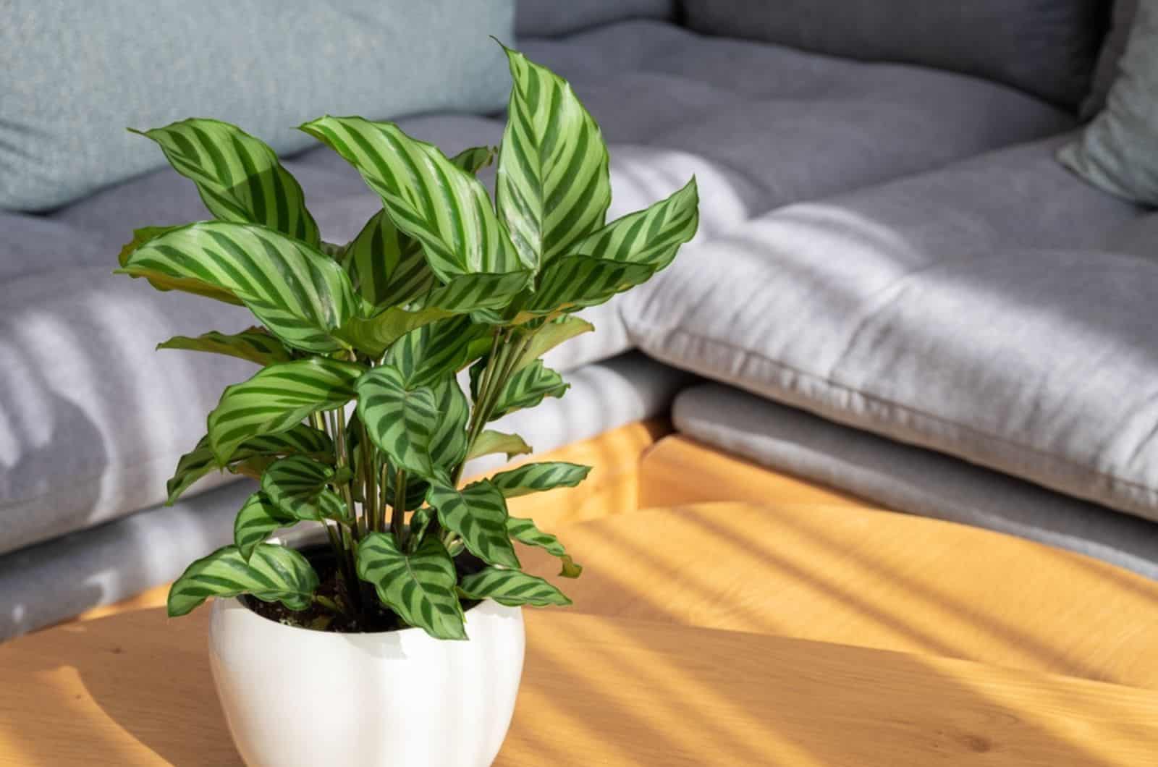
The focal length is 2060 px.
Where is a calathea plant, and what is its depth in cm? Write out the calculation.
Position in the image: (396, 351)
Endpoints: (289, 606), (521, 55)
Span in pixels = √((521 − 289)² + (606 − 55)²) = 598 px
Physical span ≈ 33.8 cm
Depth = focal length × physical span / span in pixels = 2060 × 33.8 / 598 = 116.4 cm
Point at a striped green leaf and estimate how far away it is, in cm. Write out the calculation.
Position in the image: (258, 277)
Endpoints: (150, 240), (354, 314)
Span in pixels = √((354 − 150)² + (314 − 240)²) = 217 px
Physical span ≈ 11.7 cm
Depth = focal length × physical span / span in pixels = 2060 × 11.7 / 217 = 111.1 cm
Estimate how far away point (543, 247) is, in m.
1.198
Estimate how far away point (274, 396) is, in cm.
110.2
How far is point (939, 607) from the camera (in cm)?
160.6
